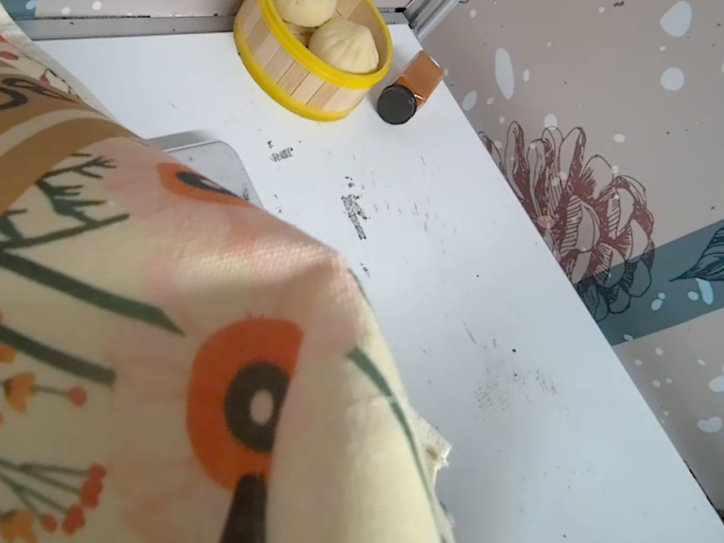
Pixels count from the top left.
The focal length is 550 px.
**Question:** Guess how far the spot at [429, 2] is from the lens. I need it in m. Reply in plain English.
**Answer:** Depth: 0.805 meters.

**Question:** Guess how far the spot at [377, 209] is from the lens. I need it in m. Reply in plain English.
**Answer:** Depth: 0.569 meters.

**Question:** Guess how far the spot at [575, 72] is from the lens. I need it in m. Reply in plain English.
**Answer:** Depth: 0.732 meters.

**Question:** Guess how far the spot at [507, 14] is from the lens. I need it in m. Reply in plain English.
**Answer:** Depth: 0.758 meters.

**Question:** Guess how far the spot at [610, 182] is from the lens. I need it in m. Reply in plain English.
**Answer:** Depth: 0.753 meters.

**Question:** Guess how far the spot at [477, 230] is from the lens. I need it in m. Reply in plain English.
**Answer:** Depth: 0.667 meters.

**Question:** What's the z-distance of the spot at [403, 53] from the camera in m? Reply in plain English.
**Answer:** It's roughly 0.730 meters from the lens.

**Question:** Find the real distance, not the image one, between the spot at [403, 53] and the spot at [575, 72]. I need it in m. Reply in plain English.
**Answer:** Around 0.217 meters, point to point.

